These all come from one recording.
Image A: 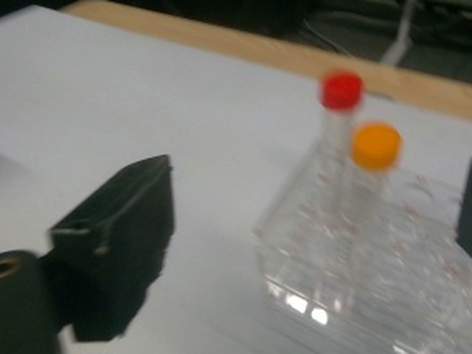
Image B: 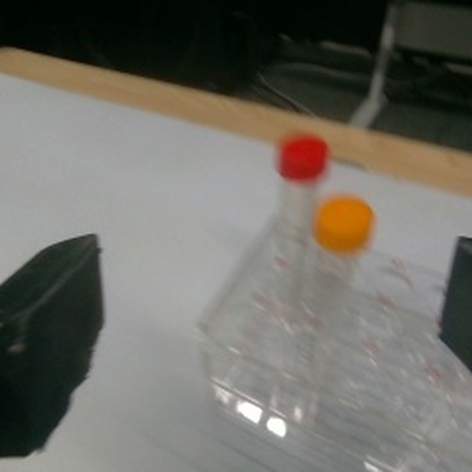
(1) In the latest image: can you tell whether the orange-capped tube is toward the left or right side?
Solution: right
